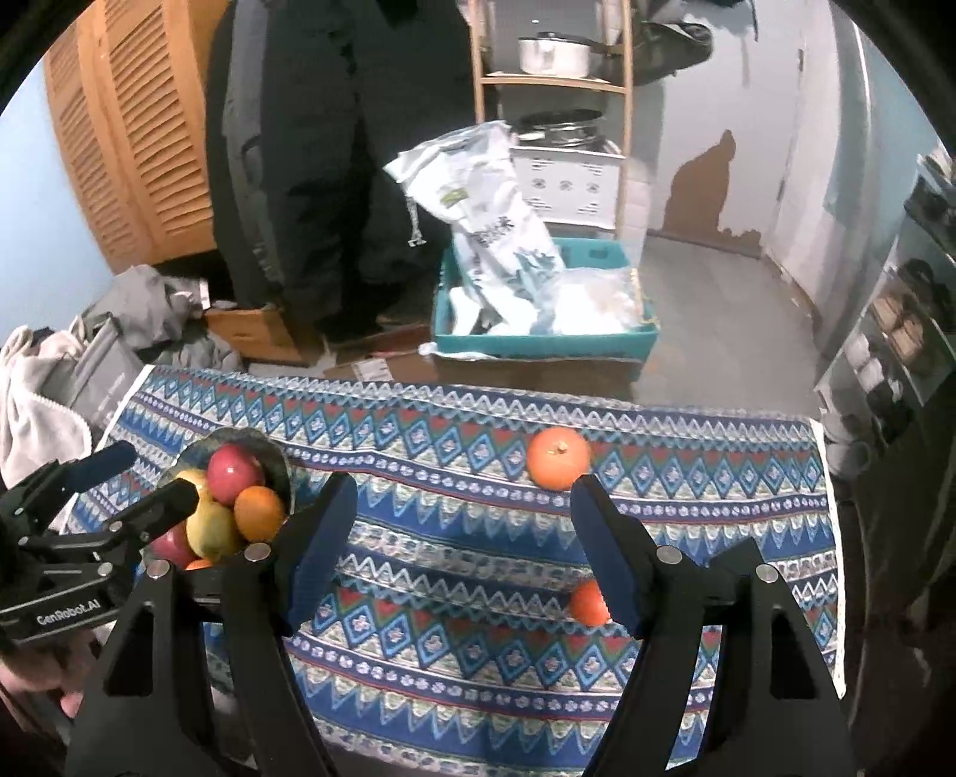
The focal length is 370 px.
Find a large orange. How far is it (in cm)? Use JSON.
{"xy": [558, 457], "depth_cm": 33.2}
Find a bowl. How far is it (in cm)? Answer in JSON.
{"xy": [280, 471], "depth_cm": 37.3}
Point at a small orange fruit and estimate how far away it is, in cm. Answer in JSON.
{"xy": [586, 601], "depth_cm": 26.0}
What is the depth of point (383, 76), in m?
0.421
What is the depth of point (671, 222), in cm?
134.0
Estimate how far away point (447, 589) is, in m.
0.305
